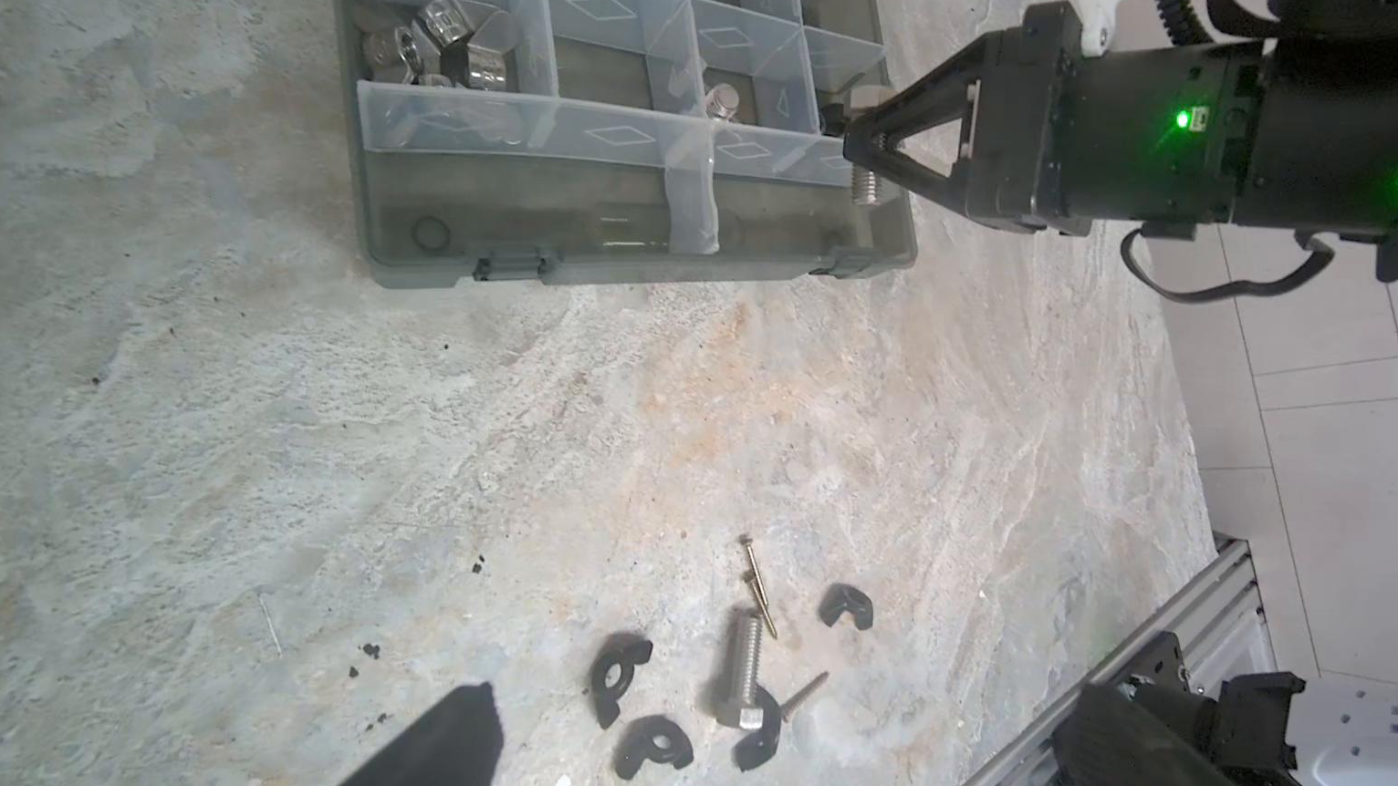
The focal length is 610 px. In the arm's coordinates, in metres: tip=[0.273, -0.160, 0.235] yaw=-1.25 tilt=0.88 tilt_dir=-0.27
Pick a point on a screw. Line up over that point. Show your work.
Screw: pixel (756, 583)
Where the gripper would land: (493, 590)
Error right in the image ≈ 0.138 m
Error up in the image ≈ -0.005 m
Image right, in the arm's axes = (cos(yaw), sin(yaw)) = (cos(-1.25), sin(-1.25)) = (0.315, -0.949)
Image up, in the arm's axes = (-sin(yaw), cos(yaw)) = (0.949, 0.315)
Move = error right × image right + error up × image up = 0.138 × (0.315, -0.949) + (-0.005) × (0.949, 0.315) = (0.039, -0.133) m
Goal = tip + move = (0.273, -0.160) + (0.039, -0.133) = (0.312, -0.293) m
Distance to move = √(0.039² + (-0.133)²) = 0.139 m
Already lined up (within 0.02 m)? 0.139 ≥ 0.02, so no
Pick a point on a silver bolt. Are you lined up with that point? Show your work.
Silver bolt: pixel (737, 711)
Where the gripper would land: (493, 590)
Error right in the image ≈ 0.119 m
Error up in the image ≈ -0.063 m
Image right, in the arm's axes = (cos(yaw), sin(yaw)) = (cos(-1.25), sin(-1.25)) = (0.315, -0.949)
Image up, in the arm's axes = (-sin(yaw), cos(yaw)) = (0.949, 0.315)
Move = error right × image right + error up × image up = 0.119 × (0.315, -0.949) + (-0.063) × (0.949, 0.315) = (-0.022, -0.133) m
Goal = tip + move = (0.273, -0.160) + (-0.022, -0.133) = (0.251, -0.293) m
Distance to move = √((-0.022)² + (-0.133)²) = 0.135 m
Lined up (within 0.02 m)? 0.135 ≥ 0.02, so no
